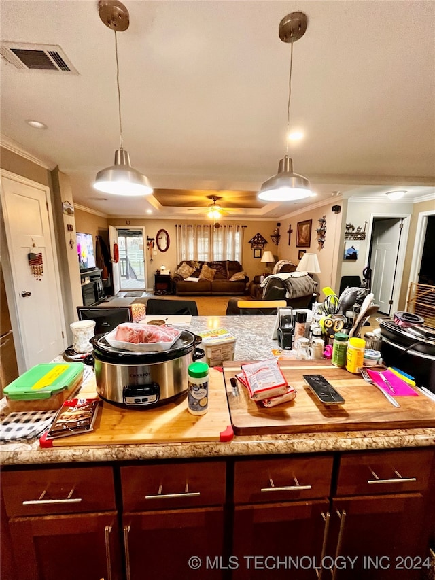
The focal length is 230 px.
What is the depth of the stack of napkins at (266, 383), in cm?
85.4
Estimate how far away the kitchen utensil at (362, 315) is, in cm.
114.5
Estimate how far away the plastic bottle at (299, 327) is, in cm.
145.3
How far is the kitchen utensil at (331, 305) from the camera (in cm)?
144.3
